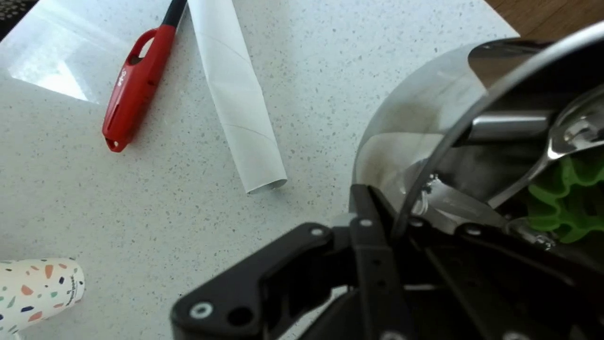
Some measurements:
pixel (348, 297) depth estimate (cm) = 9.2
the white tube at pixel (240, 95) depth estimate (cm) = 33.5
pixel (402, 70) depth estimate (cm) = 33.0
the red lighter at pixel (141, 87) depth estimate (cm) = 38.2
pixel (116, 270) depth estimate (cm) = 40.4
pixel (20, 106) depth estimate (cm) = 46.6
